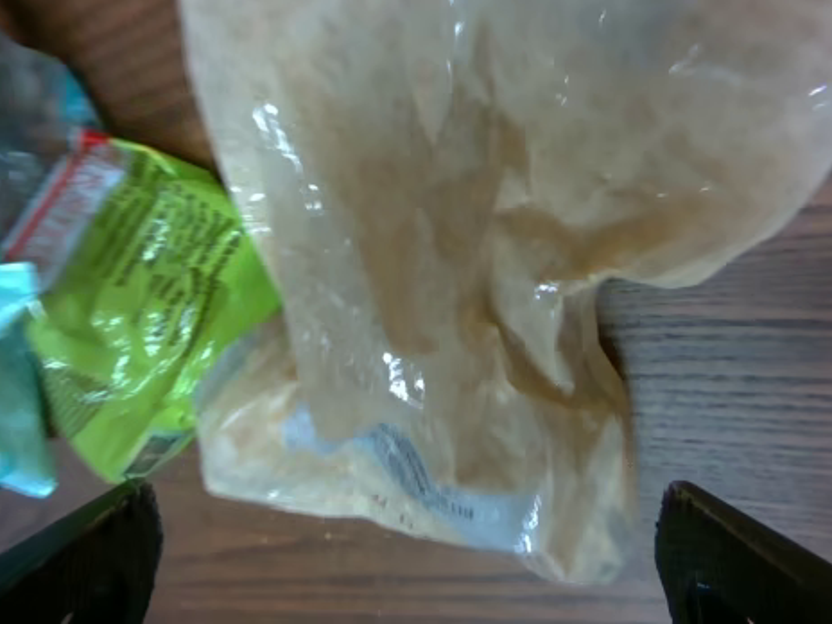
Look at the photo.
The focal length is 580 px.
> If the arm is centered on the green packet at <130, 235> and needs to be centered on the cream plastic packet at <504, 140>, does it move right or left in the camera view?
right
> Scanning the image from right to left, is the green packet at <130, 235> passed before the cream plastic packet at <504, 140>?
no
